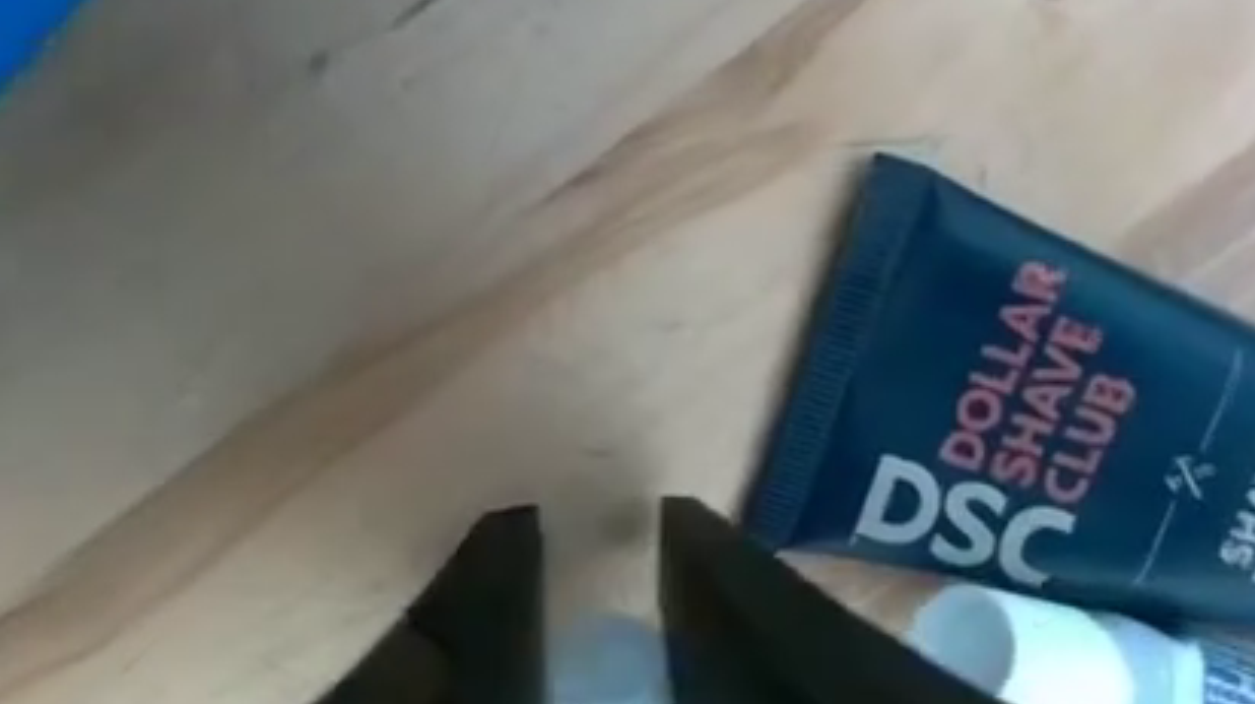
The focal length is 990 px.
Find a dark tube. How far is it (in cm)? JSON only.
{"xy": [1116, 461], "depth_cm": 11.0}
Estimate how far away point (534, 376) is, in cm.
10.6
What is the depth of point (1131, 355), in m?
0.11
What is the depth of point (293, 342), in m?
0.10
